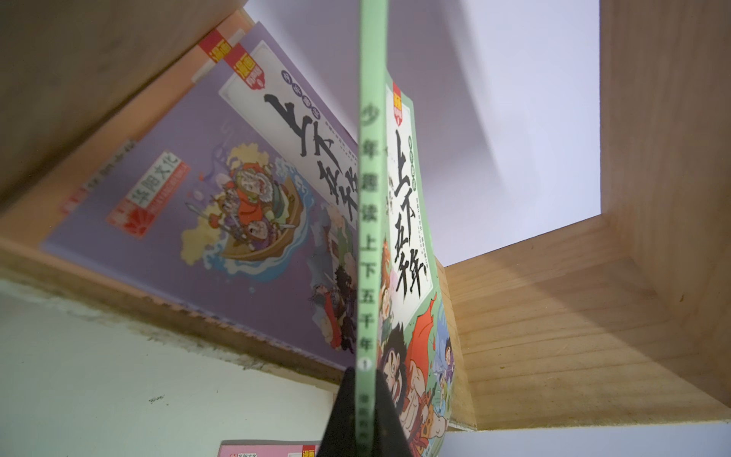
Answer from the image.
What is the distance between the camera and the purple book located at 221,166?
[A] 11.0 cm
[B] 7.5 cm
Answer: A
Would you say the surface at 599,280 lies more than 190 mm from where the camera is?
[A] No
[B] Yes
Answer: B
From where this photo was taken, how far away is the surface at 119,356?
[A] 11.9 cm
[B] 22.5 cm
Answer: B
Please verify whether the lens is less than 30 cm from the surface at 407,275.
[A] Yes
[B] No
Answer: A
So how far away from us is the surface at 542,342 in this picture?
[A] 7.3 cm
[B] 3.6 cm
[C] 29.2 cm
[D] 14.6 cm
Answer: C
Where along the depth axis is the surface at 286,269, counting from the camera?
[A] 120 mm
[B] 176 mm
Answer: A
